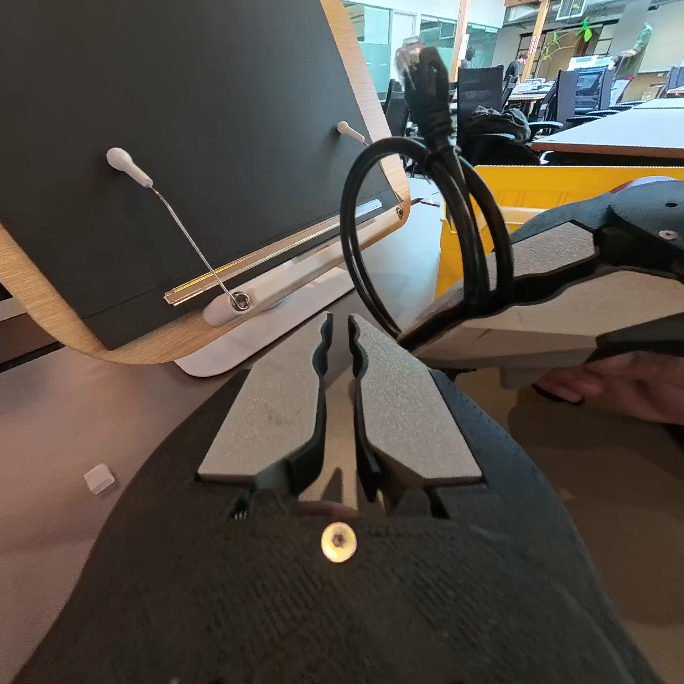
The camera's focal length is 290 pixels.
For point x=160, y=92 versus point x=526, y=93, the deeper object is point x=526, y=93.
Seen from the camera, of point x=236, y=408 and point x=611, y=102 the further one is point x=611, y=102.
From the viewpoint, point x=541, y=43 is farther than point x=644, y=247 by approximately 4859 mm.
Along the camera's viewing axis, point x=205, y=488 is 62 mm out.
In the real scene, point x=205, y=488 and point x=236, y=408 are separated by 23 mm, point to point.
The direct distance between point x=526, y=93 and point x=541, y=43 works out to 1416 mm.
